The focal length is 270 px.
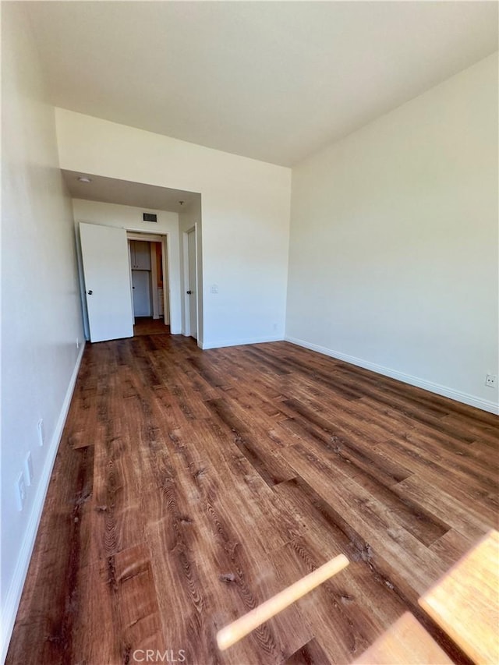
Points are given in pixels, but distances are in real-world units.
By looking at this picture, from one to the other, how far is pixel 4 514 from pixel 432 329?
3520 mm

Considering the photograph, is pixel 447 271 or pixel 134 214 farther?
pixel 134 214

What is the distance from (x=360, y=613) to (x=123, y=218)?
578 cm

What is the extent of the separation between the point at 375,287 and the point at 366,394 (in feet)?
4.74

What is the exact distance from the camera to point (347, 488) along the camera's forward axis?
159 centimetres

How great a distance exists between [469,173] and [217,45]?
2.51 metres

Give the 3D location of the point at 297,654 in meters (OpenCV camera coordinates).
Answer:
(0.16, 1.05, 0.88)

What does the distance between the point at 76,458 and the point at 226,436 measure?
40.7 inches

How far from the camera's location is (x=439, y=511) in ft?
4.77

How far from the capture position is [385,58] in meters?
2.34

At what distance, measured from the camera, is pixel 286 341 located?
5.21m

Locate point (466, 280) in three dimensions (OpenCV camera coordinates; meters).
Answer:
(2.11, -0.51, 2.61)

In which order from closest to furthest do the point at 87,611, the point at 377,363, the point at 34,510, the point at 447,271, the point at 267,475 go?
the point at 87,611, the point at 34,510, the point at 267,475, the point at 447,271, the point at 377,363

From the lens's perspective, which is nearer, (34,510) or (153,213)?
(34,510)

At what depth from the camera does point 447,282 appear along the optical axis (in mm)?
2744

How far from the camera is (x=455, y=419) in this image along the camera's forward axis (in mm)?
2387

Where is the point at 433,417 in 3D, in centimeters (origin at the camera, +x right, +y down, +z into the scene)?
(166, 77, 242)

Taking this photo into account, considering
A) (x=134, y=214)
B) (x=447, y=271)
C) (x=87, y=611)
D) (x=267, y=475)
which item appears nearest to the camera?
(x=87, y=611)

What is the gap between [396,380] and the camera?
327 centimetres

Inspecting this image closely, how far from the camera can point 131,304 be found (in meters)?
5.25

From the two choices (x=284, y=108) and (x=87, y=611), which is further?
(x=284, y=108)

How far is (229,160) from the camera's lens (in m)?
4.18

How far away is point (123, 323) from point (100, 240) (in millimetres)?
1543
